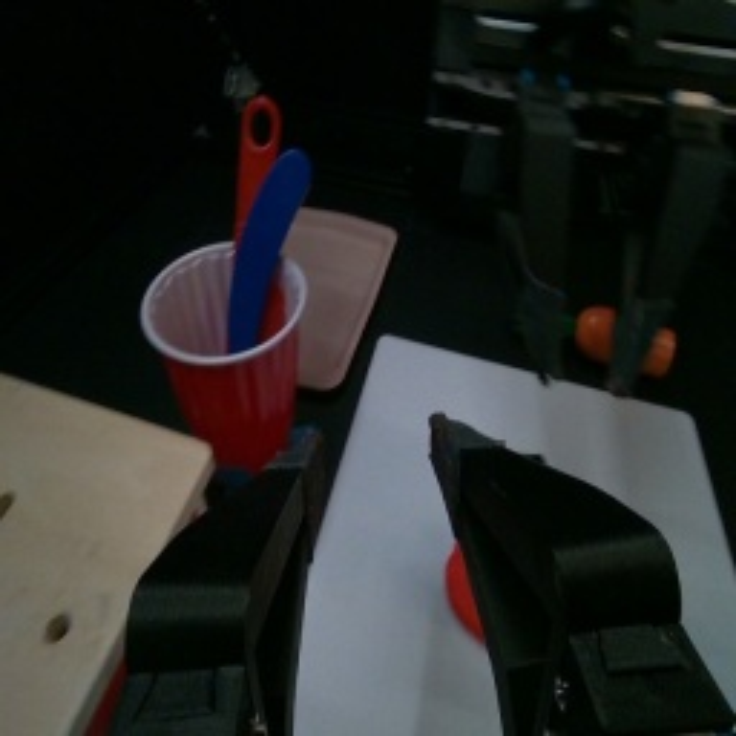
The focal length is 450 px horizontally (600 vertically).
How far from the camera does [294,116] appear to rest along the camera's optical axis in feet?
2.341

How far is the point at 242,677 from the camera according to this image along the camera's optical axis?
6.9 centimetres

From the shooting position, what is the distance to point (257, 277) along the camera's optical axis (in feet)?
0.958

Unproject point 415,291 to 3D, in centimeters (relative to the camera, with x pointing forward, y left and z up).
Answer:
(45.6, -4.5, 6.2)

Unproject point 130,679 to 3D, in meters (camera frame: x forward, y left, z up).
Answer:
(0.069, 0.037, -0.036)

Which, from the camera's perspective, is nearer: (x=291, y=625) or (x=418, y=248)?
(x=291, y=625)

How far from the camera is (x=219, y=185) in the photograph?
22.99 inches

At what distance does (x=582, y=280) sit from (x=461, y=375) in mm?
181

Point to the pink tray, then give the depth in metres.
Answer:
[346,274], 0.468 metres

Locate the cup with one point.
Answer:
(234, 409)

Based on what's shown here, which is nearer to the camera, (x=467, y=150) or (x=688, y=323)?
(x=688, y=323)

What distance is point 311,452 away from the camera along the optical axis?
0.124m

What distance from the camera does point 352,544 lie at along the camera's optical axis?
293 millimetres

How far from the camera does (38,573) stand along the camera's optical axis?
0.551 feet

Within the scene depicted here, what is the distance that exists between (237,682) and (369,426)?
0.282 meters

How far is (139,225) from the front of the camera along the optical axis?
0.521m

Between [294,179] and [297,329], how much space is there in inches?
2.81

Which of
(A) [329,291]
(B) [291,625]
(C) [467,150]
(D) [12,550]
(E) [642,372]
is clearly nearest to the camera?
(B) [291,625]
